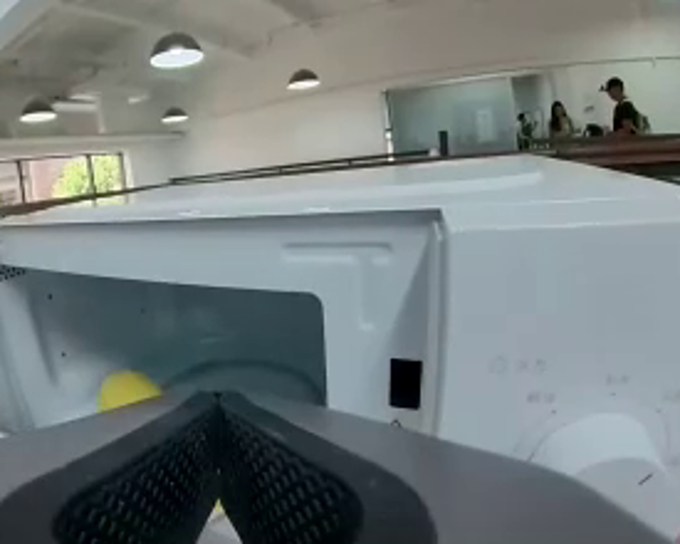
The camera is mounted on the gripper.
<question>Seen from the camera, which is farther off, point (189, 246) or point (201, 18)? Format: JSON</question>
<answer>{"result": "point (201, 18)"}</answer>
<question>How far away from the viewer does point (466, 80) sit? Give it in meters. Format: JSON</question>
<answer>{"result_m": 4.77}</answer>
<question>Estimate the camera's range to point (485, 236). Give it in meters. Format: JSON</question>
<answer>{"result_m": 0.09}</answer>
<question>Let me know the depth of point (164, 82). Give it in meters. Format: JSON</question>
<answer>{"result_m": 4.39}</answer>
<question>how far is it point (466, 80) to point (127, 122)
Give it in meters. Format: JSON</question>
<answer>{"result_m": 4.72}</answer>
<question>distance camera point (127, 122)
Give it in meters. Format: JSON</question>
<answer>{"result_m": 4.21}</answer>
